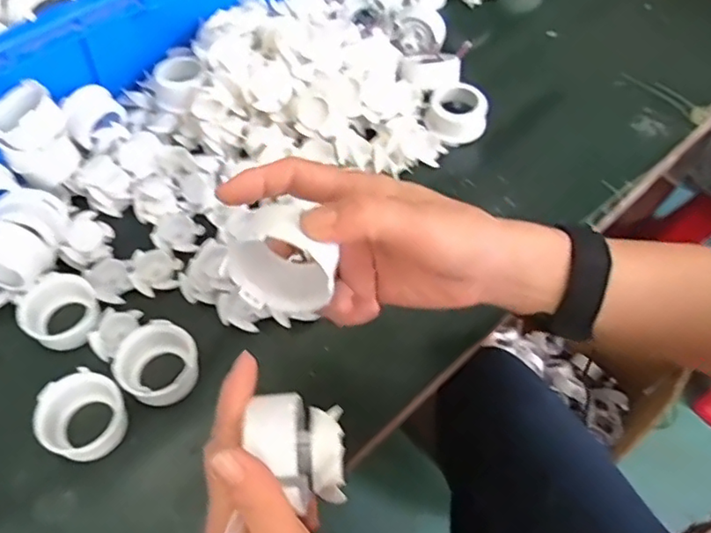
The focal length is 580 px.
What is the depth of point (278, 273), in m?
0.266
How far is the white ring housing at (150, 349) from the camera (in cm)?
40.5
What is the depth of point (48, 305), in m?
0.421
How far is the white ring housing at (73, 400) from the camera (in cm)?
38.5
